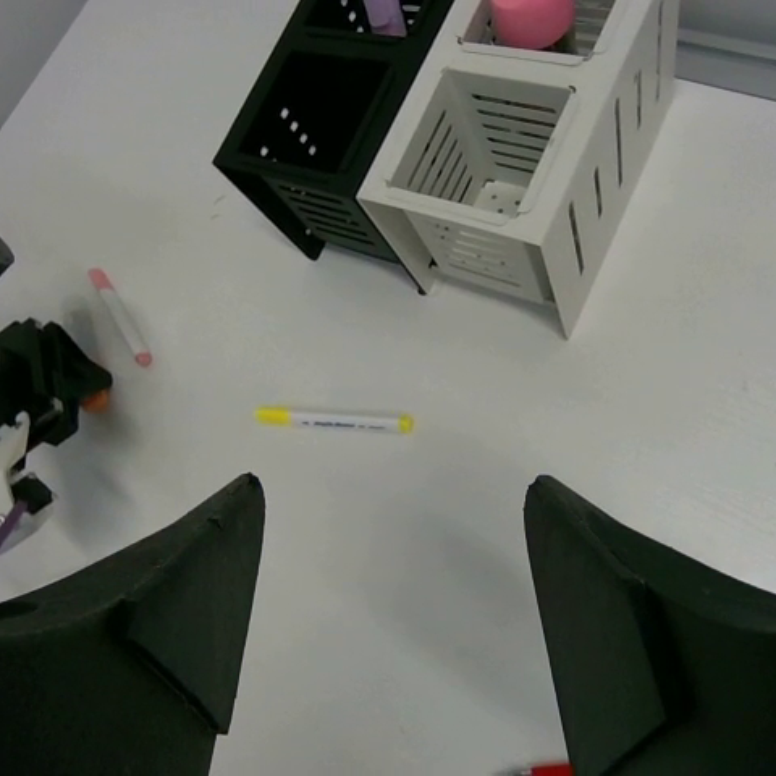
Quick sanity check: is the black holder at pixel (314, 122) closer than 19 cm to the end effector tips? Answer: No.
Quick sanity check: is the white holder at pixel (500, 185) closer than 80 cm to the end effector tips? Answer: Yes.
